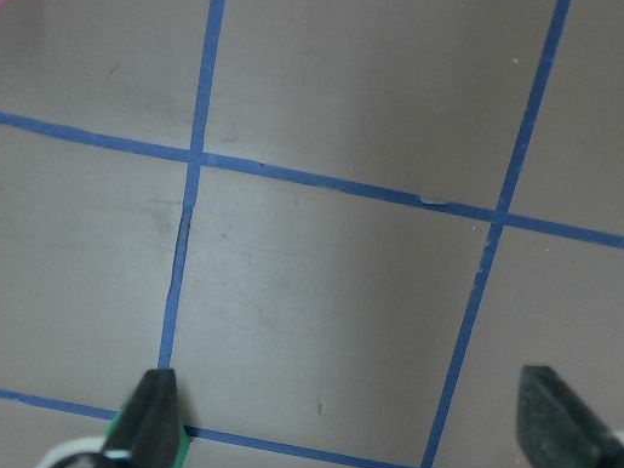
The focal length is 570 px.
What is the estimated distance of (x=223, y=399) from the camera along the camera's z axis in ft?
1.57

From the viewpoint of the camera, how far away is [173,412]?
137 millimetres

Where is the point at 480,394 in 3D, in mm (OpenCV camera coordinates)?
(141, 135, 475)

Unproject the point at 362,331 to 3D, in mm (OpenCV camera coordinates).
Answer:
(42, 80, 463)

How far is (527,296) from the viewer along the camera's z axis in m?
0.45

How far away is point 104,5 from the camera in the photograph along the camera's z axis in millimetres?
404

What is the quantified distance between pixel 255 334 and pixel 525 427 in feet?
1.12

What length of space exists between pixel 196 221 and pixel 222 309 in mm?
76

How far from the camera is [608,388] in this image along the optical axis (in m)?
0.47

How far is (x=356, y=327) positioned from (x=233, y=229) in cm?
12.8

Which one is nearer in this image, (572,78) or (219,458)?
(572,78)

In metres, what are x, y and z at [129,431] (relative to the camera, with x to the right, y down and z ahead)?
(-0.036, 0.039, 0.111)

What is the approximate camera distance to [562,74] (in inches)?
16.25

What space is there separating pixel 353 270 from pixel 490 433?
0.19 m

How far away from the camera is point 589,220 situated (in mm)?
439

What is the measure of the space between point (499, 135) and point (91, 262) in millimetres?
332

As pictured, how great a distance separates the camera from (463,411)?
48.0 cm

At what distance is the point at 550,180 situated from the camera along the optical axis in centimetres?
43.1

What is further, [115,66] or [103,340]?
[103,340]

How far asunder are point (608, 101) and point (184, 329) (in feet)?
1.21

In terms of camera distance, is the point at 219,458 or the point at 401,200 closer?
the point at 401,200
